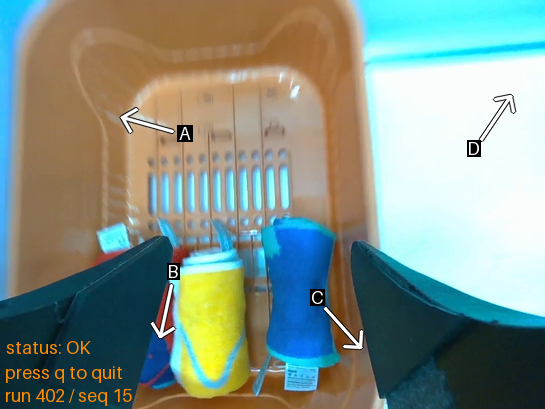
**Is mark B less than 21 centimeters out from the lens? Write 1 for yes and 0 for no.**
0

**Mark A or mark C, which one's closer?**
Mark C is closer to the camera.

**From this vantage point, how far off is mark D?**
It's 39.5 centimeters away.

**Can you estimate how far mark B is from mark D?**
That's roughly 47.8 centimeters.

